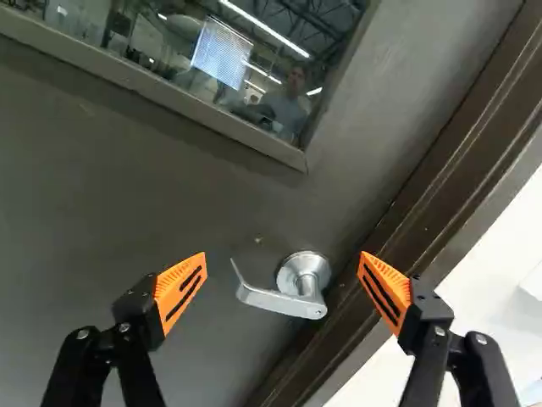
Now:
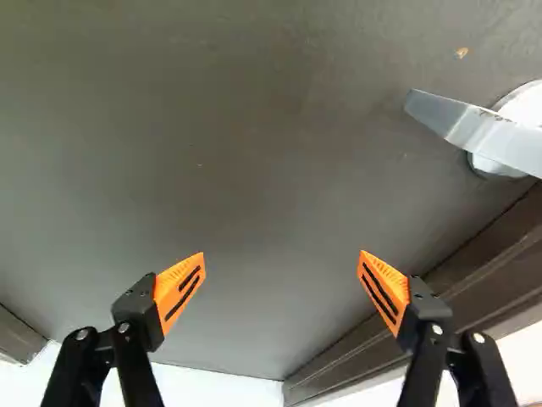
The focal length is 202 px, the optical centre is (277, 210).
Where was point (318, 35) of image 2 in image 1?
[179, 228]
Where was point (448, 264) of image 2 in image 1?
[291, 349]
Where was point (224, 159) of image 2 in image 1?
[115, 282]
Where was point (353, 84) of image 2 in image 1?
[202, 249]
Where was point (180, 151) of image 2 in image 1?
[79, 276]
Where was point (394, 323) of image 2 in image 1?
on the gripper
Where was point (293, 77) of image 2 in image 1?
[165, 244]
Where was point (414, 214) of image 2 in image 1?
[258, 316]
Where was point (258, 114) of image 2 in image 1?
[142, 259]
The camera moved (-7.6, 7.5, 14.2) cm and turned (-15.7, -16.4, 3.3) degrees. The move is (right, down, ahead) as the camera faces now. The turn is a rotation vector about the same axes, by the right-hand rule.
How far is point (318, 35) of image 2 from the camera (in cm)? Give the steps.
In image 1: (179, 228)
Lens distortion: small
Without the rotation = (179, 228) rotated by (15.7, 16.4, -3.3) degrees = (242, 176)
Parallax in y = 176 − 35 = 141 px
Pixels from centre = 176 − 210 = -34 px
Depth = (focal length × move down − pixels from centre × move ahead) ÷ parallax = (202 × 7.5 − (-34) × 14.2) ÷ 141 = (1515 − (-482.8)) ÷ 141 = 1997.8 ÷ 141 = 14.2 cm
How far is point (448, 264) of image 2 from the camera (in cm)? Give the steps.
In image 1: (291, 349)
Lens distortion: small
Without the rotation = (291, 349) rotated by (15.7, 16.4, -3.3) degrees = (352, 282)
Parallax in x = 352 − 448 = -96 px
Pixels from centre = 352 − 277 = 75 px
Depth = (focal length × move right − pixels from centre × move ahead) ÷ parallax = (202 × (-7.6) − 75 × 14.2) ÷ (-96) = (-1535.2 − 1065) ÷ (-96) = -2600.2 ÷ (-96) = 27.1 cm
